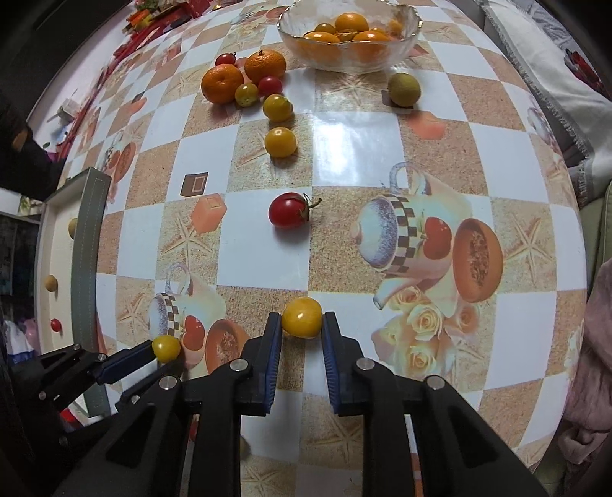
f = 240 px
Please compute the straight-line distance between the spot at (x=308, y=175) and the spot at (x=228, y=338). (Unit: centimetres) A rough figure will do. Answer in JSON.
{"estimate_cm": 12}
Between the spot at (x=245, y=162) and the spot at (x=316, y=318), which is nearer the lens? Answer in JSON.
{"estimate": "spot at (x=316, y=318)"}
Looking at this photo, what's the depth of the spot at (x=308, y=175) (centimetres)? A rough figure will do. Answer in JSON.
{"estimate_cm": 15}
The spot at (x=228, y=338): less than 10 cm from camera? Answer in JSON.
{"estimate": false}
